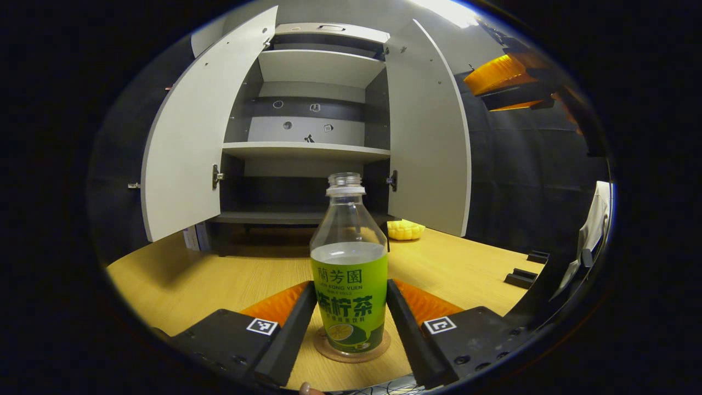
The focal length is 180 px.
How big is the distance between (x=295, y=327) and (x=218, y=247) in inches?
21.47

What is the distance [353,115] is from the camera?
0.70 meters

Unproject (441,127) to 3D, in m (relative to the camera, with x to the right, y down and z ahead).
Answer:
(0.183, -0.166, 0.288)

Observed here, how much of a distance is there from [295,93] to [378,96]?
0.36 m

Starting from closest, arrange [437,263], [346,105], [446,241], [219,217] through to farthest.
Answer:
1. [219,217]
2. [437,263]
3. [446,241]
4. [346,105]

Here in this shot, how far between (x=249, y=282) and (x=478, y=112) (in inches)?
59.30

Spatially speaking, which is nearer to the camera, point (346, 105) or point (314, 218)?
point (314, 218)

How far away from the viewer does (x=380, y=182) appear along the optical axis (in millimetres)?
534

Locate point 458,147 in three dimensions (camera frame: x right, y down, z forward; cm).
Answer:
(19.4, -10.8, 25.8)

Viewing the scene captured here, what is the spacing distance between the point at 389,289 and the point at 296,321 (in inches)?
3.13

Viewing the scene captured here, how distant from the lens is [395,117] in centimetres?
44.0

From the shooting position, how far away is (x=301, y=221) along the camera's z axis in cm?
40.4

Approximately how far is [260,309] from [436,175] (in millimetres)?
356

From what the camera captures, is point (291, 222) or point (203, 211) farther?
point (291, 222)

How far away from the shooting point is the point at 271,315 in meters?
0.08

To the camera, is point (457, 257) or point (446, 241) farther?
point (446, 241)

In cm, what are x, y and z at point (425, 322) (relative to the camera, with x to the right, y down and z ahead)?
(4.0, 7.4, 6.5)

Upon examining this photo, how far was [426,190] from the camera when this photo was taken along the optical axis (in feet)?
1.13

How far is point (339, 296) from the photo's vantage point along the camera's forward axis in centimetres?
11.0

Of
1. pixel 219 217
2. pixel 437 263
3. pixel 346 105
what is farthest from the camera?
pixel 346 105

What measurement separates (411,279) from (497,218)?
0.94m

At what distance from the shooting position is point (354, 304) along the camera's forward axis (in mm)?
109

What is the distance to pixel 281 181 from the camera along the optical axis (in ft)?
2.06
